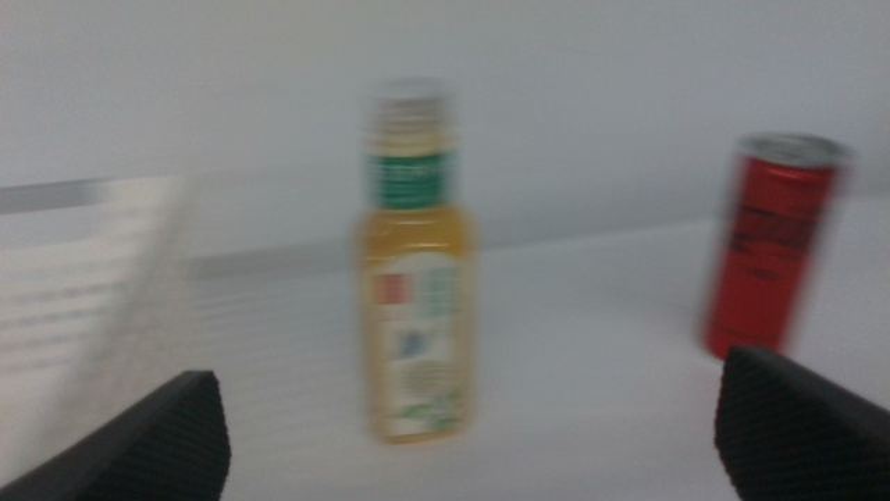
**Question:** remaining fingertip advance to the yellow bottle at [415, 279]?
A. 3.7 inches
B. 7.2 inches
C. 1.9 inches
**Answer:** B

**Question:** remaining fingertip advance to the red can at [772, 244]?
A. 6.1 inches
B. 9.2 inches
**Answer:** B

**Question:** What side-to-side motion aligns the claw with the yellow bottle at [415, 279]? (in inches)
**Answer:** Left 0.7 inches

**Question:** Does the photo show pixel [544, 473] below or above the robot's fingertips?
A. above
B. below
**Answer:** B

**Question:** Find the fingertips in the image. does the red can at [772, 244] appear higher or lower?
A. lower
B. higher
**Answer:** B

